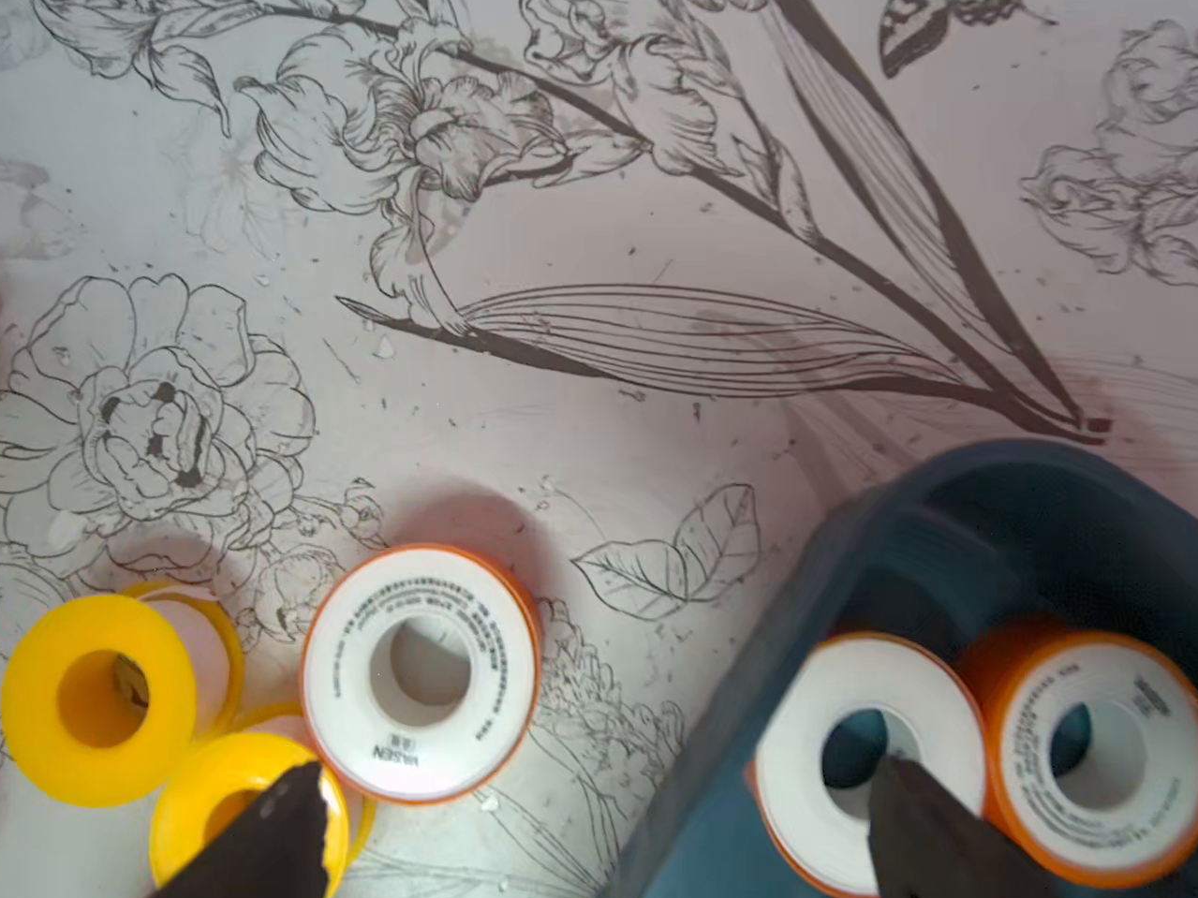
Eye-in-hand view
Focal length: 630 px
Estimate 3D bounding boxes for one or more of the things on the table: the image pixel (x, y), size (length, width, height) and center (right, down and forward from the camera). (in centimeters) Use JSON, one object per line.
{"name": "yellow tape spool", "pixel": [98, 699], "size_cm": [7.1, 5.6, 2.4], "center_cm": [-14.2, 6.9, 20.1]}

